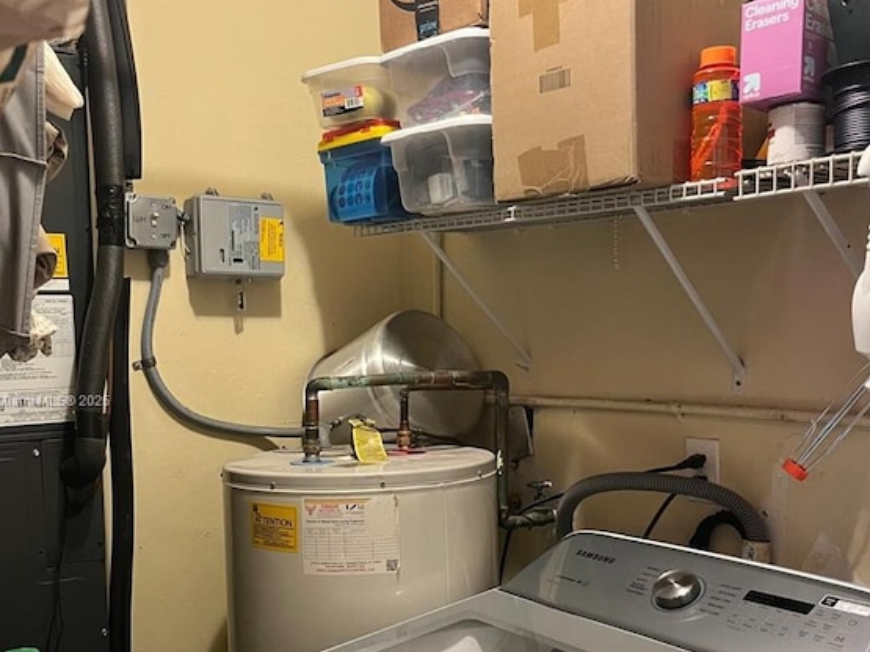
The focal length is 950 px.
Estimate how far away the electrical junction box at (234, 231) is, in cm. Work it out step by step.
Edge pixels: (183, 236), (285, 236)
Real size: about 22.6 cm
Size in the image = 285 - 183 = 102 px
Depth = focal length * real size / size in the image = 950 * 22.6 / 102 = 210.5 cm
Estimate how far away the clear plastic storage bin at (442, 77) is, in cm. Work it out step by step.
Edge pixels: (381, 65), (490, 65)
Real size: about 19.8 cm
Size in the image = 490 - 381 = 109 px
Depth = focal length * real size / size in the image = 950 * 19.8 / 109 = 172.6 cm
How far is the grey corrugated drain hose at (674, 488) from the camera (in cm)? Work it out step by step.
Edge pixels: (557, 508), (771, 531)
Real size: about 36.9 cm
Size in the image = sqrt((771 - 557)^2 + (531 - 508)^2) = 215 px
Depth = focal length * real size / size in the image = 950 * 36.9 / 215 = 163.0 cm
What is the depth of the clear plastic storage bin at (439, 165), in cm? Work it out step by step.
Edge pixels: (383, 143), (492, 142)
Real size: about 20.0 cm
Size in the image = sqrt((492 - 383)^2 + (143 - 142)^2) = 109 px
Depth = focal length * real size / size in the image = 950 * 20.0 / 109 = 174.3 cm
